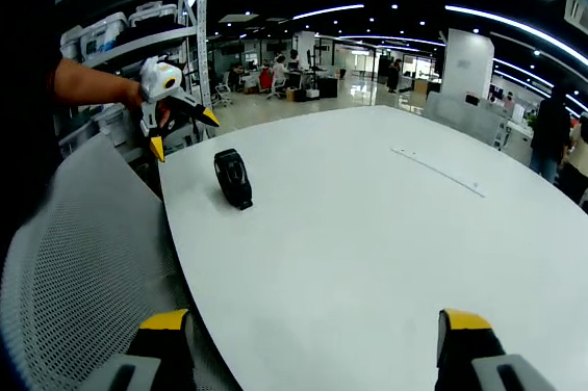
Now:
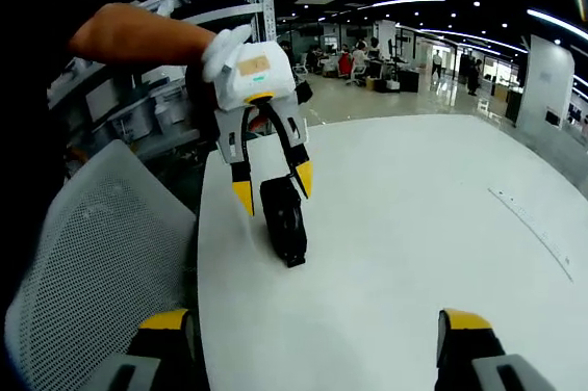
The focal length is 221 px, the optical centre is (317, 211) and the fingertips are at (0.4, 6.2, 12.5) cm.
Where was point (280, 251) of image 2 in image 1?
[233, 199]
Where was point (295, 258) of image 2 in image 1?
[245, 203]
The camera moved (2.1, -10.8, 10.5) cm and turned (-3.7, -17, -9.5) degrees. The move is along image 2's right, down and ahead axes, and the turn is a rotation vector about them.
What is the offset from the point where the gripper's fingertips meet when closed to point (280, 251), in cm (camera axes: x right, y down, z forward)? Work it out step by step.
Match in image 1: (233, 199)
Lens distortion: small
Without the rotation = (233, 199) rotated by (3.7, 17, 9.5) degrees = (306, 178)
Parallax in y = 178 - 251 = -73 px
Pixels from centre = 178 - 211 = -33 px
Depth = (focal length * move down - pixels from centre * move ahead) / parallax = (221 * (-10.8) - (-33) * 10.5) / (-73) = (-2386.8 - (-346.5)) / (-73) = -2040.3 / (-73) = 27.9 cm
Right of the camera ~ -4.8 cm
Down from the camera ~ 5.2 cm
Offset = (right, down, depth) - fingertips = (-4.8, 5.2, 27.9) - (0.4, 6.2, 12.5) = (-5.2, -1.0, 15.4) cm
Between the fingers? no
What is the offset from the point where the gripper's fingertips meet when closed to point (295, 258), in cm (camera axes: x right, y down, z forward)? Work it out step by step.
Match in image 1: (245, 203)
Lens distortion: small
Without the rotation = (245, 203) rotated by (3.7, 17, 9.5) degrees = (316, 183)
Parallax in y = 183 - 258 = -75 px
Pixels from centre = 183 - 211 = -28 px
Depth = (focal length * move down - pixels from centre * move ahead) / parallax = (221 * (-10.8) - (-28) * 10.5) / (-75) = (-2386.8 - (-294)) / (-75) = -2092.8 / (-75) = 27.9 cm
Right of the camera = (x - centre x) * depth / focal length = (295 - 317) * 27.9 / 221 = -2.8 cm
Down from the camera = (y - centre y) * depth / focal length = (258 - 211) * 27.9 / 221 = 5.9 cm
Offset = (right, down, depth) - fingertips = (-2.8, 5.9, 27.9) - (0.4, 6.2, 12.5) = (-3.2, -0.3, 15.4) cm
Between the fingers? no
